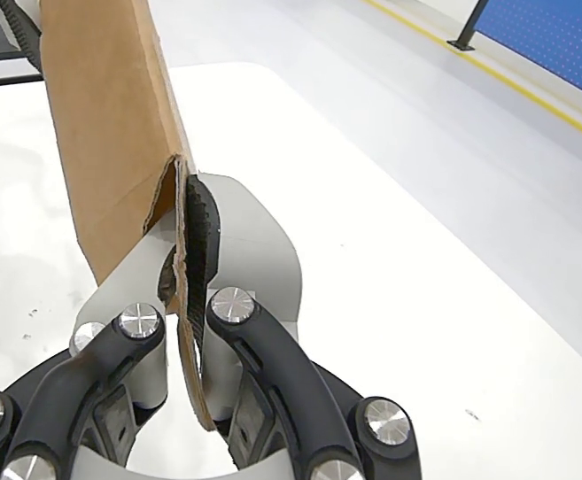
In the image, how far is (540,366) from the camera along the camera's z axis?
0.430m

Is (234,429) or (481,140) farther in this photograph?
(481,140)

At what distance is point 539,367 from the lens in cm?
42.8

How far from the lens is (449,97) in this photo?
2.435 meters

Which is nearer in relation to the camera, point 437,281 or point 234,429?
point 234,429

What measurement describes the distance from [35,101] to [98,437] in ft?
1.771

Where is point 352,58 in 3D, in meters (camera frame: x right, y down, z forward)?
(0.322, -1.018, 2.501)

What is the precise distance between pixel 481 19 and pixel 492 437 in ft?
10.507

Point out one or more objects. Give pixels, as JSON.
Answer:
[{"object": "cardboard", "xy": [109, 34]}]

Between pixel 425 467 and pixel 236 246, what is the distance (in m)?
0.307

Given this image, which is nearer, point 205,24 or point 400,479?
point 400,479

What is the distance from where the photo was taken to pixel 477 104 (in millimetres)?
2445

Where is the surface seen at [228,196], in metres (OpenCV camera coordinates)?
(-0.017, -0.009, 0.105)

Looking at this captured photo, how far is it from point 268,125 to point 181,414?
0.387 meters

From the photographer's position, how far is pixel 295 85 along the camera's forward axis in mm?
2149

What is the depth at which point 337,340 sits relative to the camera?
382 mm

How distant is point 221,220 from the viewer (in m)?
0.100

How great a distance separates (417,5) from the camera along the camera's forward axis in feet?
11.157
